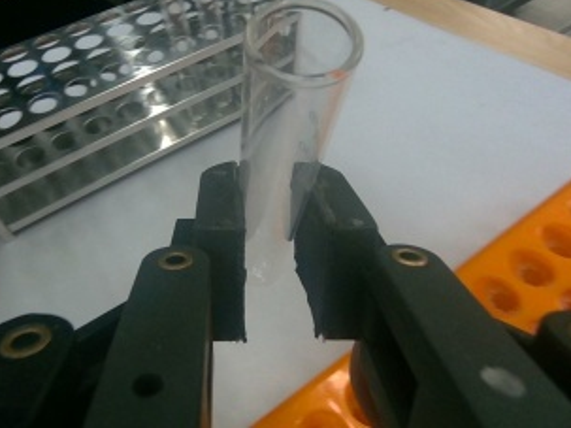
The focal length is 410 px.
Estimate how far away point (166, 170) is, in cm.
29.6
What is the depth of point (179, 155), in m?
0.304
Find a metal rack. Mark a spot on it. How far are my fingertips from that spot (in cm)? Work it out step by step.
Where the fingertips would meet: at (271, 225), depth ≈ 11.2 cm
Metal rack: at (61, 112), depth ≈ 23.4 cm
Forward = object depth − fingertip depth = 23.4 − 11.2 = 12.2 cm
Right of the fingertips ≈ -11.0 cm
Down from the fingertips ≈ -5.8 cm
Distance = √(forward² + right² + down²) = √(12.2² + (-11.0)² + (-5.8)²) = 17.4 cm
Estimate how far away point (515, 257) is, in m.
0.174
